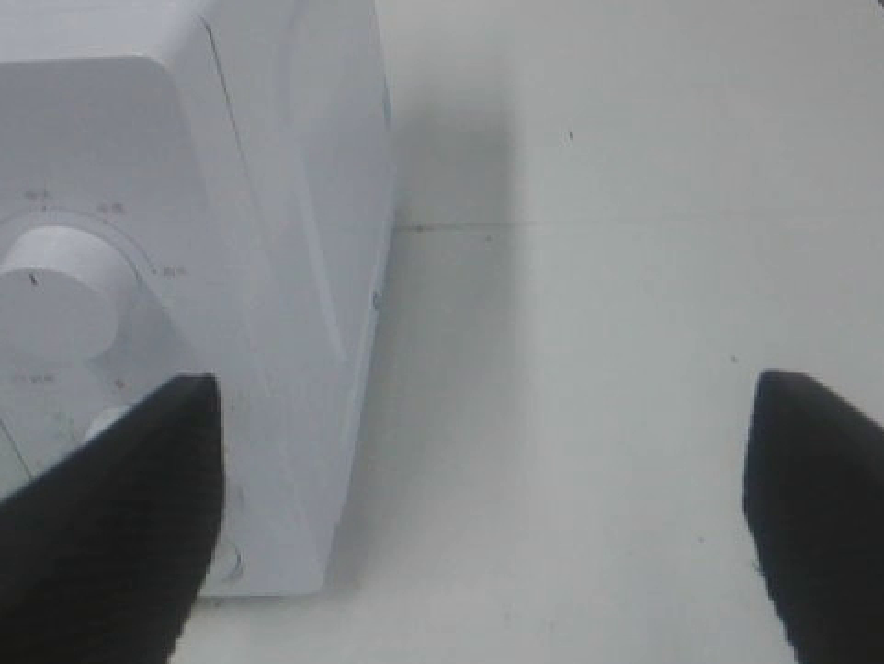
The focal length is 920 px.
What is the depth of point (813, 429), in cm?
10.1
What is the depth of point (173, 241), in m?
0.267
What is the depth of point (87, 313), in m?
0.261
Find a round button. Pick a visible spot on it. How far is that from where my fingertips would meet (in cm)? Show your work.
Where the fingertips would meet: pixel (485, 439), depth ≈ 12.0 cm
Round button: pixel (63, 289), depth ≈ 25.6 cm
Ahead = object depth - fingertip depth = 25.6 - 12.0 = 13.6 cm
Right of the fingertips ≈ -11.7 cm
Down from the fingertips ≈ -0.7 cm
Total distance = √(ahead² + right² + down²) = √(13.6² + (-11.7)² + (-0.7)²) = 18.0 cm
